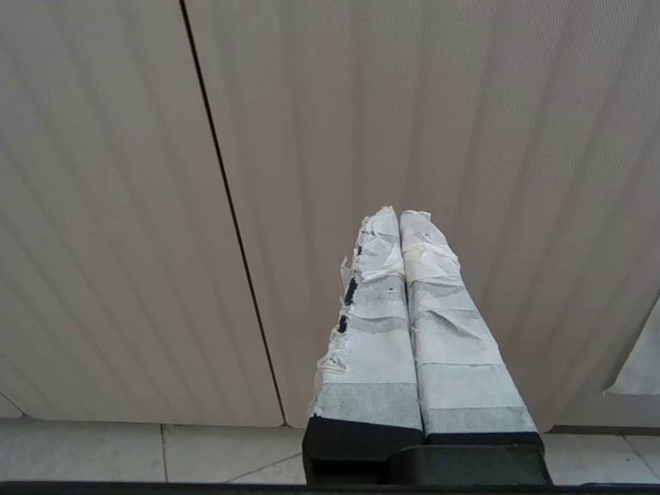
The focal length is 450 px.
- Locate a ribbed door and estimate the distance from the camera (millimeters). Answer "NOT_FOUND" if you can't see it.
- (402, 124), 338 mm
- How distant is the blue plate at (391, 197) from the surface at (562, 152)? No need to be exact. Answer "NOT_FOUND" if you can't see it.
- NOT_FOUND
